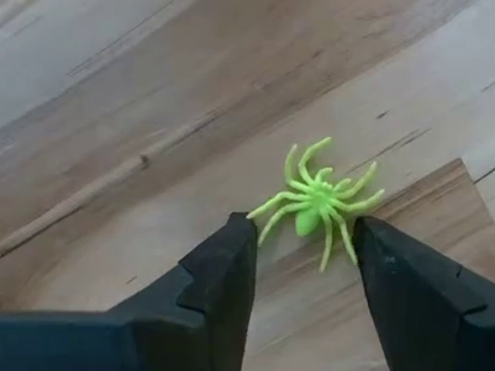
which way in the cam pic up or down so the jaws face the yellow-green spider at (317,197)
The answer is up.
